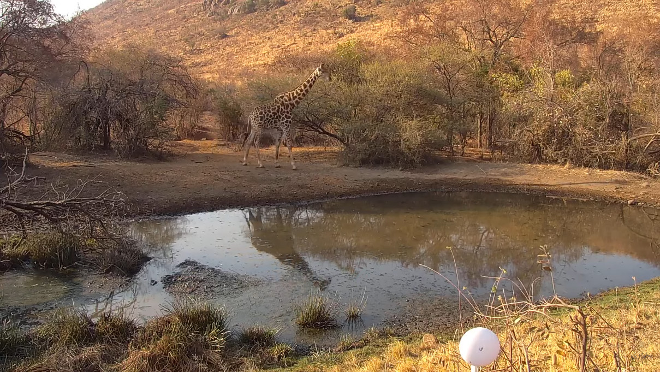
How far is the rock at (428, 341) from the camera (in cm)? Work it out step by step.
Edges: (420, 343), (438, 343)
True span ~ 17.1 cm
Span in the image = 438 - 420 = 18 px
Focal length ~ 480 px
Distance = focal length * true span / span in the image = 480 * 17.1 / 18 = 456.0 cm
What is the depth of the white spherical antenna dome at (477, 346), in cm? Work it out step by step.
Edges: (458, 347), (500, 347)
True span ~ 19.2 cm
Span in the image = 500 - 458 = 42 px
Distance = focal length * true span / span in the image = 480 * 19.2 / 42 = 219.4 cm
